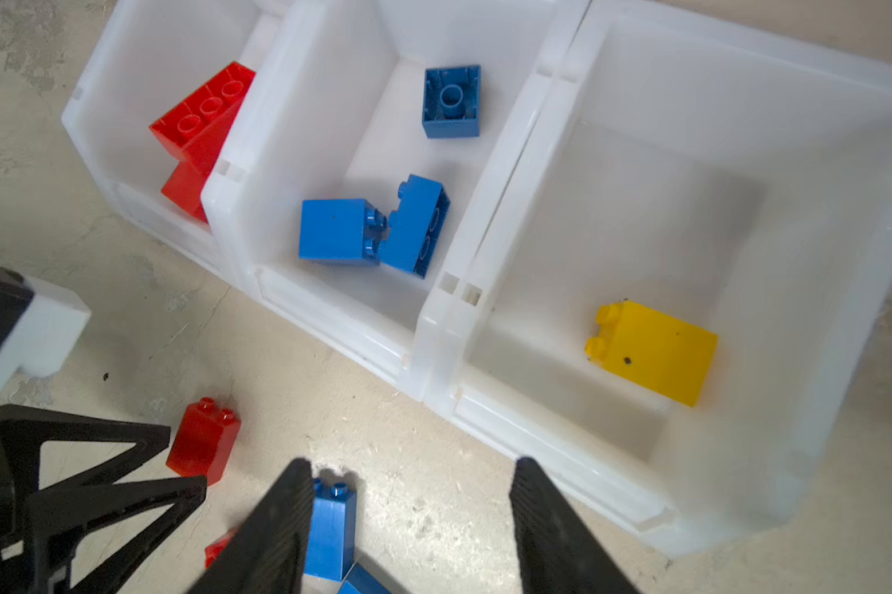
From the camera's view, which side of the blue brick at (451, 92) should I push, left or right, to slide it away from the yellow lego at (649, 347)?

Right

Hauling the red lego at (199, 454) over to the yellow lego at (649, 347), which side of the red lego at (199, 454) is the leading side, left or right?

Right

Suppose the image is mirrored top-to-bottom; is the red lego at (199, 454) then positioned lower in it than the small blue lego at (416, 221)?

No

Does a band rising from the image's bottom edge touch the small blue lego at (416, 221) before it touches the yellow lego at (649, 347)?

No

